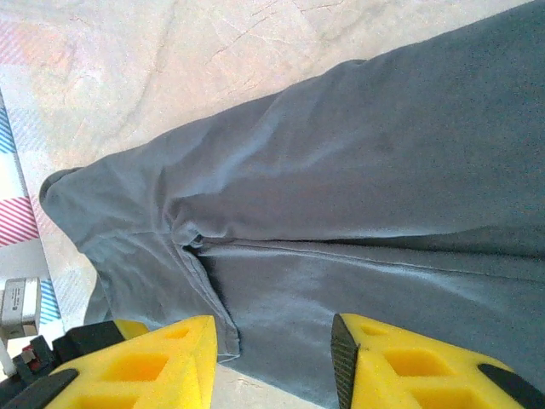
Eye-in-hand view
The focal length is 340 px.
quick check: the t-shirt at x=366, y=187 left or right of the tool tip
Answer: right
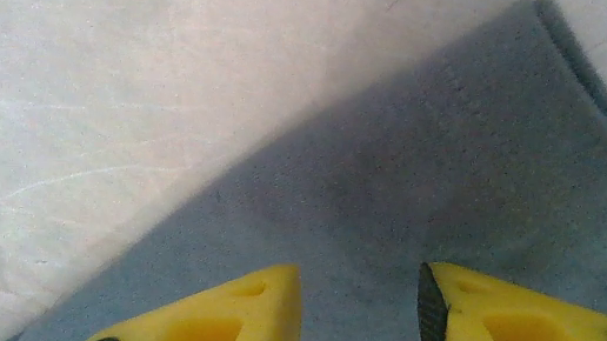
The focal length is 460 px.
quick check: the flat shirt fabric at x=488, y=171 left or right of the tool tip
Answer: right
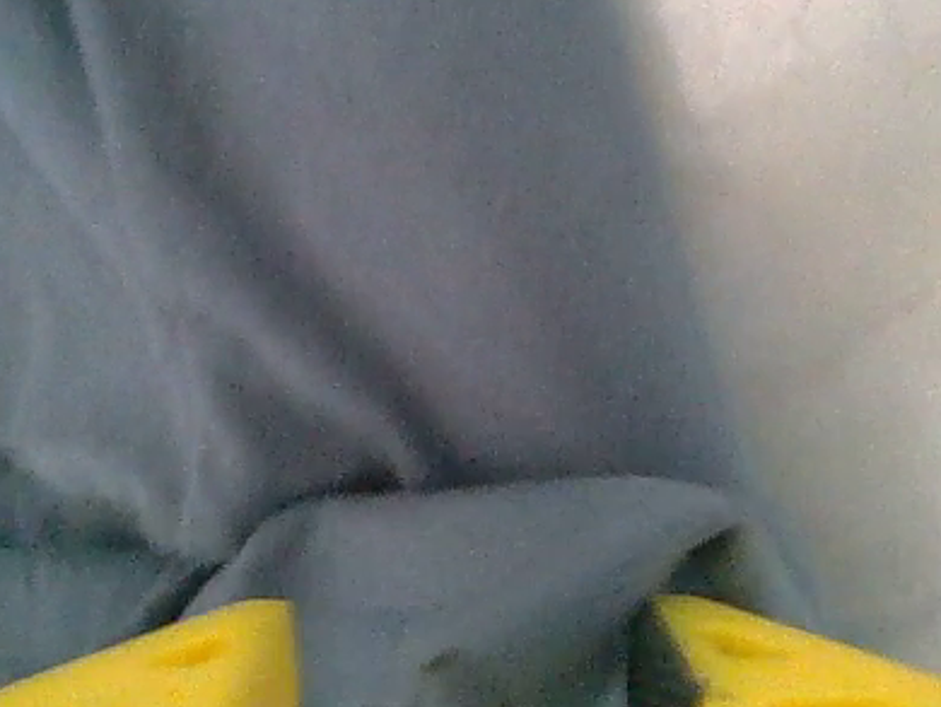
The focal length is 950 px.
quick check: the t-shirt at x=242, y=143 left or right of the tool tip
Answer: left
